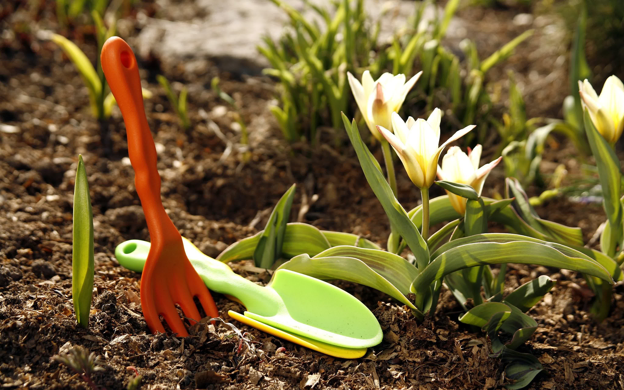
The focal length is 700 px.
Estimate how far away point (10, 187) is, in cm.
60.5
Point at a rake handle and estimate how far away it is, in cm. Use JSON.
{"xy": [136, 132], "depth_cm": 42.7}
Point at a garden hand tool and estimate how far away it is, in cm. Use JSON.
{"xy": [163, 234], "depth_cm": 44.7}
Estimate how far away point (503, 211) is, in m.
0.478
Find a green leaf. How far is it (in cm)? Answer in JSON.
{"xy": [503, 256], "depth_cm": 41.5}
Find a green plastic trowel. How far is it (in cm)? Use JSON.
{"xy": [283, 304], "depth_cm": 46.4}
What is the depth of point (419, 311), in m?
0.454
